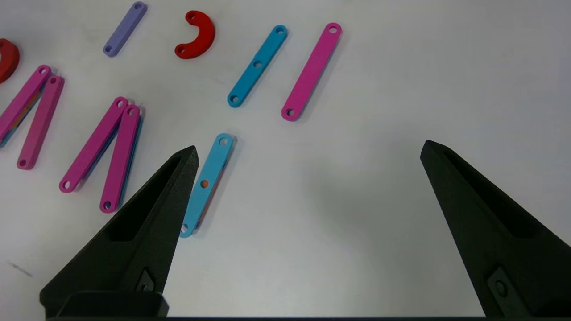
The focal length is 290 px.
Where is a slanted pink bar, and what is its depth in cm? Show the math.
Position in the image: (131, 115)
Endpoints: (107, 212), (134, 105)
Span in the image = √((134 − 107)² + (212 − 105)²) = 110 px
True span ≈ 12.8 cm
Depth = focal length × true span / span in the image = 290 × 12.8 / 110 = 33.7 cm
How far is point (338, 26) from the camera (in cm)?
33.5
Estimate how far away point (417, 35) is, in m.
0.332
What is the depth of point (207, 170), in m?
0.314
